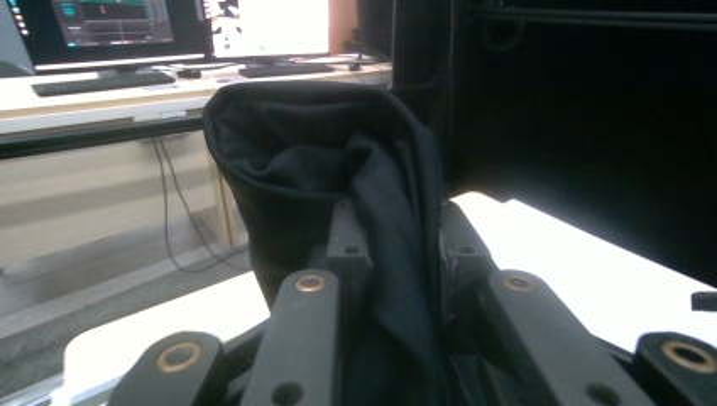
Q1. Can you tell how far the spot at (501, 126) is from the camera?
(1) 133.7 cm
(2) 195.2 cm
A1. 1

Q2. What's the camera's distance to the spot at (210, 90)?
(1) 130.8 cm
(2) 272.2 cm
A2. 1

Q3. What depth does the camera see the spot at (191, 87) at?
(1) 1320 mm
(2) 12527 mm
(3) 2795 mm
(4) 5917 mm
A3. 1

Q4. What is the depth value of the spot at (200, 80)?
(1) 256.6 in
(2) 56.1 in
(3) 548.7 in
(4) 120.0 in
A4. 2

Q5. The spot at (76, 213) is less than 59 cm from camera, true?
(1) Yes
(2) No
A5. 2

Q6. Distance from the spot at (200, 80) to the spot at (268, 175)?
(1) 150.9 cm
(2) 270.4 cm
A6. 1

